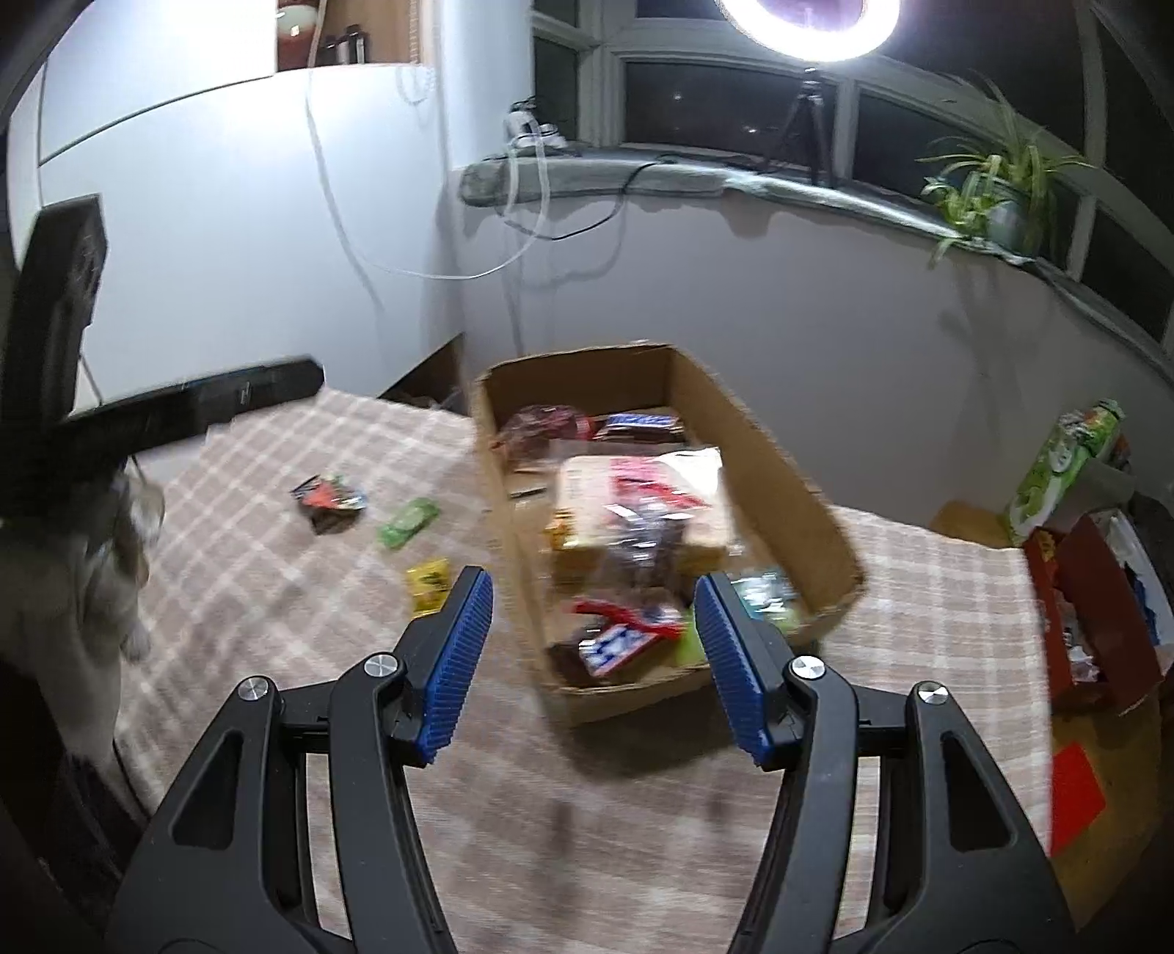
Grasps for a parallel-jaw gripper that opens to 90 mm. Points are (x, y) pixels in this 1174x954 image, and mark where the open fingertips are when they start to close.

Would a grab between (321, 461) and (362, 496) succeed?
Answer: No

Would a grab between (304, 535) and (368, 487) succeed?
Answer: Yes

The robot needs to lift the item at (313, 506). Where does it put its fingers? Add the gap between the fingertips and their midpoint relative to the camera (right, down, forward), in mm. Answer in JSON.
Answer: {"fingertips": [[301, 530], [370, 489]], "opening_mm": 64, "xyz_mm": [-189, 34, 297]}

